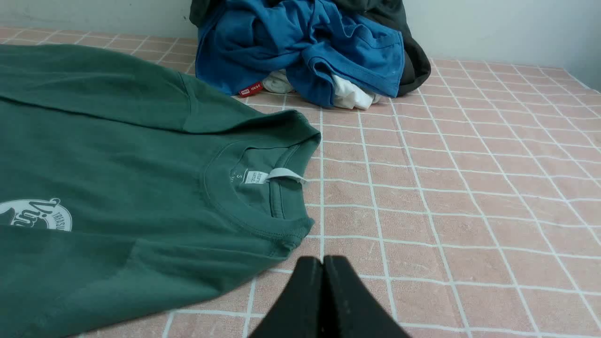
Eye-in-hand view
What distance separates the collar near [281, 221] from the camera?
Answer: Roughly 35.2cm from the viewpoint.
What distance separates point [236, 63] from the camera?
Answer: Roughly 53.4cm from the viewpoint.
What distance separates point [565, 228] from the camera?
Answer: Roughly 38.1cm from the viewpoint.
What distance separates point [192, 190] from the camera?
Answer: Roughly 38.2cm from the viewpoint.
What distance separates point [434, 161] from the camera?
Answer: Roughly 45.7cm from the viewpoint.
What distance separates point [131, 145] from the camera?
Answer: Roughly 42.2cm from the viewpoint.
